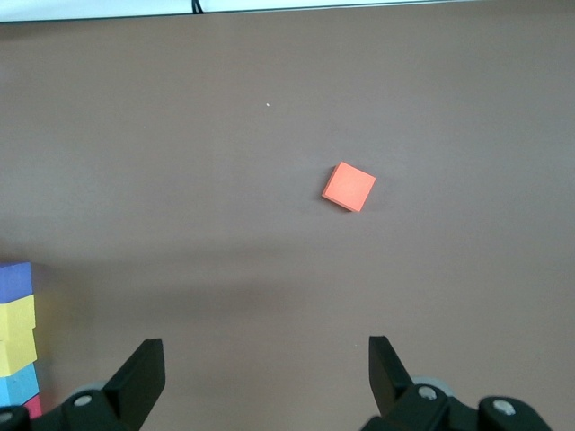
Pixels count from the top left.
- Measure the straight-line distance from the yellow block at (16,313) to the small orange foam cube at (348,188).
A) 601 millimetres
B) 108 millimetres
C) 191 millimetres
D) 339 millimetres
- A) 601 millimetres
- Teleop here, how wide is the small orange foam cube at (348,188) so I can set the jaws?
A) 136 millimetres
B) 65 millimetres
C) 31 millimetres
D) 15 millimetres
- B) 65 millimetres
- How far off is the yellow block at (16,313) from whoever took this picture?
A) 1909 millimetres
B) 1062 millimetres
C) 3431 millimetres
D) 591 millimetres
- D) 591 millimetres
